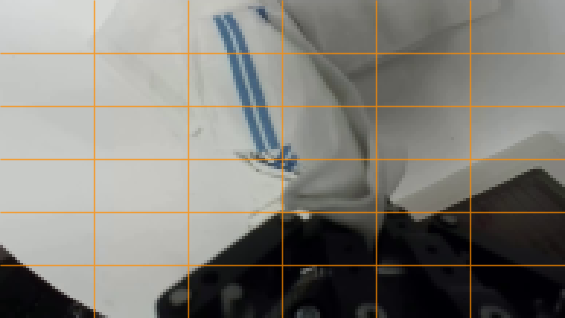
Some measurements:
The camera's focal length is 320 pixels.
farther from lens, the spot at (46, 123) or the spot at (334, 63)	the spot at (46, 123)
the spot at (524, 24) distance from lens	33 centimeters
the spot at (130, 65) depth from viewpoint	36 centimeters
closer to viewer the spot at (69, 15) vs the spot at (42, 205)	the spot at (69, 15)
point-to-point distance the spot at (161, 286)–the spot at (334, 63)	46 centimeters
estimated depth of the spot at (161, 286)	55 centimeters
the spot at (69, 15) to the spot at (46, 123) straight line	14 centimeters
